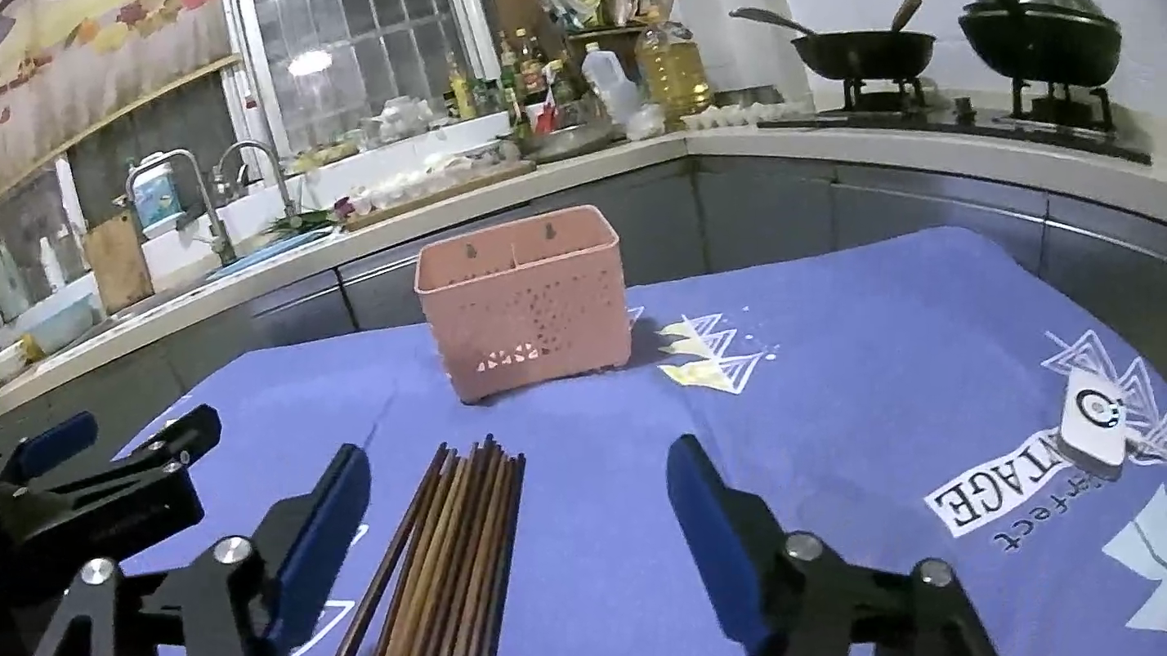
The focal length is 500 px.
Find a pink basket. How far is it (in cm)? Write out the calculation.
Location: (524, 302)
Edge pixels: (429, 328), (623, 279)
Size in pixels = √((623 − 429)² + (328 − 279)²) = 200 px
Actual size ≈ 15.9 cm
Depth = focal length × actual size ÷ size in pixels = 500 × 15.9 ÷ 200 = 39.8 cm
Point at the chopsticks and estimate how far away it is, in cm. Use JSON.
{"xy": [440, 596], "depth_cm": 23.9}
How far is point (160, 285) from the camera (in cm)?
118.3
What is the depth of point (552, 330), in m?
0.40
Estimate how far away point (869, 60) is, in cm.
62.2
